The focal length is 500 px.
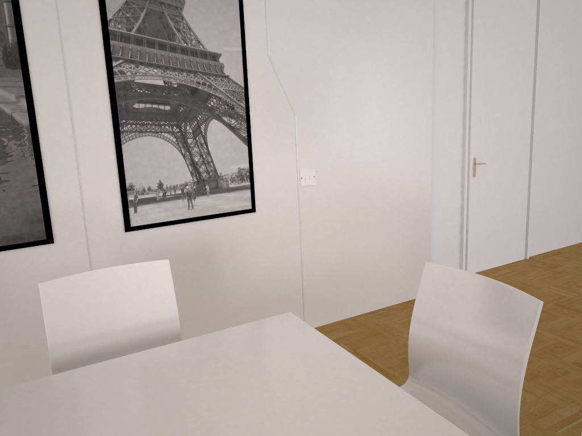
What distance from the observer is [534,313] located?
1.47 metres

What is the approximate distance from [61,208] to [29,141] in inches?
14.4

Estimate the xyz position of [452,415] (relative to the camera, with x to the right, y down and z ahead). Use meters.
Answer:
(0.55, 0.71, 1.72)

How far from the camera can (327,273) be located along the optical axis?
347 cm

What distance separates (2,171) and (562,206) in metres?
4.74

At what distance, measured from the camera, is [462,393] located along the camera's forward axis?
5.64 feet

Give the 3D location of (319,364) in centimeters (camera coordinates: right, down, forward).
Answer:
(9, 49, 157)

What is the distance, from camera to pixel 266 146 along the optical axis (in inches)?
122

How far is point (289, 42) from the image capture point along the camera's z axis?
3059 mm

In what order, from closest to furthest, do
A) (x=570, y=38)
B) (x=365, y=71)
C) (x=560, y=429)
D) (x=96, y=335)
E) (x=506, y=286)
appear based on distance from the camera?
(x=506, y=286) < (x=96, y=335) < (x=560, y=429) < (x=365, y=71) < (x=570, y=38)

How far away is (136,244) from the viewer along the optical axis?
9.18 feet

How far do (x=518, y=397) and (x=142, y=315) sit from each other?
1.34m

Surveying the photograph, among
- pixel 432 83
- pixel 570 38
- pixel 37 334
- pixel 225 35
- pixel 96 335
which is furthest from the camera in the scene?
pixel 570 38

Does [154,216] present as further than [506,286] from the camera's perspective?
Yes

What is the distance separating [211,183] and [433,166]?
6.37 feet

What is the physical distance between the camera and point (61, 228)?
8.53 feet

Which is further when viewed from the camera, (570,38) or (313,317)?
(570,38)

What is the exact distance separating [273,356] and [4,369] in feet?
5.66

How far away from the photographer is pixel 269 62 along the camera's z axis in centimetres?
302

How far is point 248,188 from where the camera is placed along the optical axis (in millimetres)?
3055

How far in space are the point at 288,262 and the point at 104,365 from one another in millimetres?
1780

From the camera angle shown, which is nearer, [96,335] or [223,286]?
[96,335]

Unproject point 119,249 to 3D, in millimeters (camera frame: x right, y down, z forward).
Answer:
(-941, 230, 2759)
